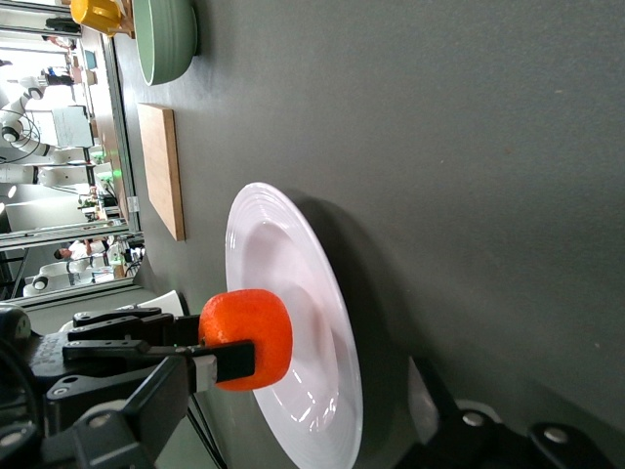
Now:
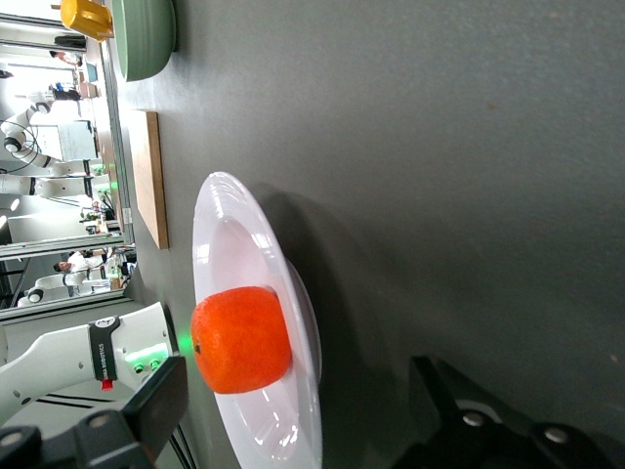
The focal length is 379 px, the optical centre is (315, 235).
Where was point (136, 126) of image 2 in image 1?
[149, 122]
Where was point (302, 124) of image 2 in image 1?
[336, 141]
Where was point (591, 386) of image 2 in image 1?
[582, 364]
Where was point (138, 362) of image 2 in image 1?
hidden
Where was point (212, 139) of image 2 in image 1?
[238, 142]
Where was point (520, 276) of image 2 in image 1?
[529, 281]
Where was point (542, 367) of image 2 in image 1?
[545, 351]
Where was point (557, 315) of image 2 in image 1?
[557, 311]
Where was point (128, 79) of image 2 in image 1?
[153, 84]
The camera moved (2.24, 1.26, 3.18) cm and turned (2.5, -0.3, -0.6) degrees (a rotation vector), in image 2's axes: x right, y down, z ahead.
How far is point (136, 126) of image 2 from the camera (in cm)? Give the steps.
Match in image 1: (149, 122)
Lens distortion: small
Without the rotation = (149, 122) rotated by (-2.5, 0.3, 0.6) degrees = (154, 138)
Disparity in x = 154 - 136 = 18 px
Pixels from centre = 154 - 315 = -161 px
Depth = (focal length · move right - pixels from centre · move ahead) / disparity = (379 · 2.24 - (-161) · 3.18) / 18 = (848.96 - (-511.98)) / 18 = 1360.94 / 18 = 75.6 cm
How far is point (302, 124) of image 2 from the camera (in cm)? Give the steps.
Match in image 1: (336, 141)
Lens distortion: small
Without the rotation = (336, 141) rotated by (-2.5, 0.3, 0.6) degrees = (339, 159)
Disparity in x = 339 - 302 = 37 px
Pixels from centre = 339 - 315 = 24 px
Depth = (focal length · move right - pixels from centre · move ahead) / disparity = (379 · 2.24 - 24 · 3.18) / 37 = (848.96 - 76.32) / 37 = 772.64 / 37 = 20.9 cm
